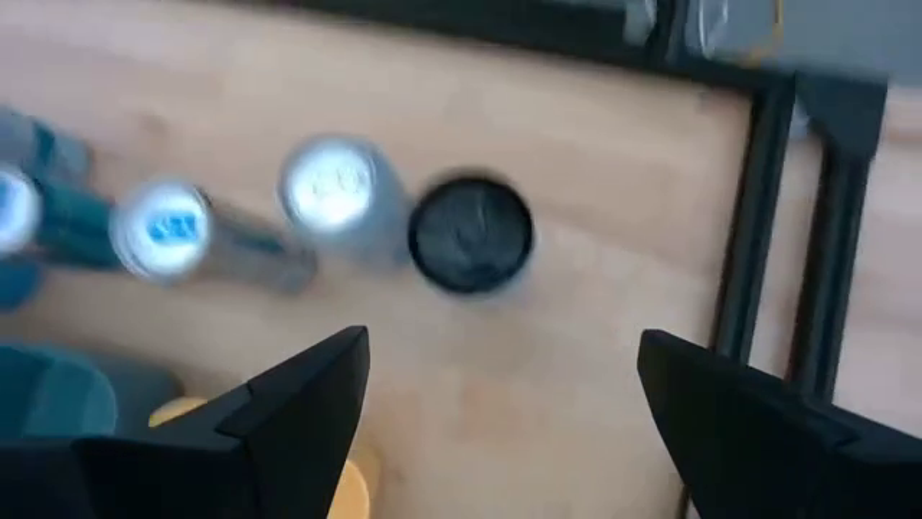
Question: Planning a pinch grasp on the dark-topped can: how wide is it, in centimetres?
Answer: Approximately 5.1 cm.

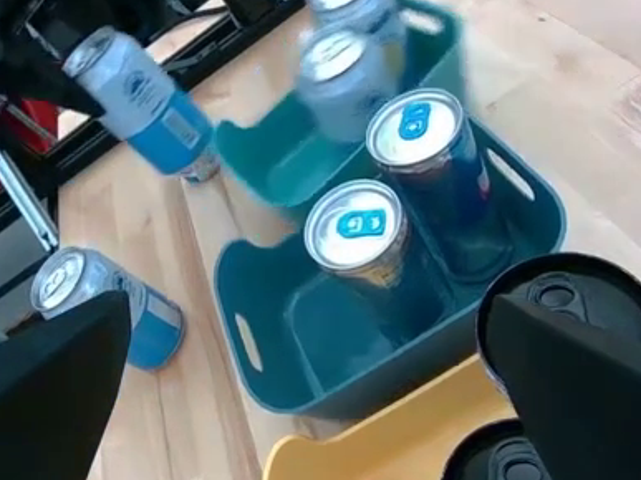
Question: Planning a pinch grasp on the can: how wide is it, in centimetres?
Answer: Approximately 6.3 cm.

